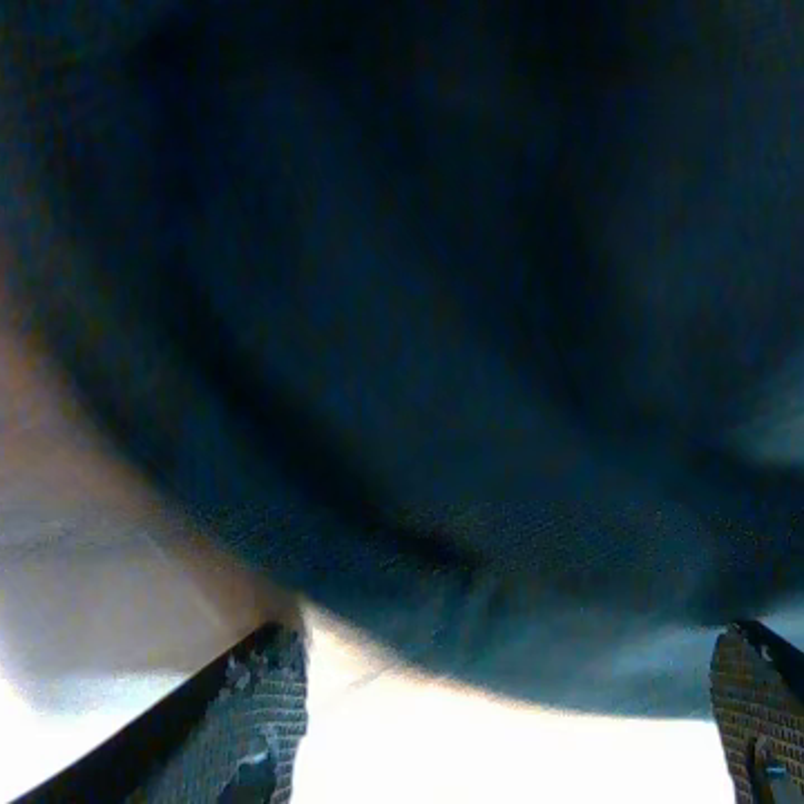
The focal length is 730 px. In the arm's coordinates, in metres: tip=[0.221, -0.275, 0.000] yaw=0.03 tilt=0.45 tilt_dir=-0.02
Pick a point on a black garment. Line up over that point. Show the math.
Black garment: pixel (630, 322)
Spot straight below the gripper: (472, 609)
Gap right in the picture ≈ 0.022 m
Gap up in the picture ≈ 0.040 m
Picture right, in the arm's axes = (cos(yaw), sin(yaw)) = (cos(0.03), sin(0.03)) = (1.000, 0.030)
Picture up, in the arm's axes = (-sin(yaw), cos(yaw)) = (-0.030, 1.000)
Move = gap right × picture right + gap up × picture up = 0.022 × (1.000, 0.030) + 0.040 × (-0.030, 1.000) = (0.021, 0.041) m
Target = tip + move = (0.221, -0.275) + (0.021, 0.041) = (0.242, -0.234) m
Length of the move = √(0.021² + 0.041²) = 0.046 m
Lined up already (within 0.02 m)? 0.046 ≥ 0.02, so no
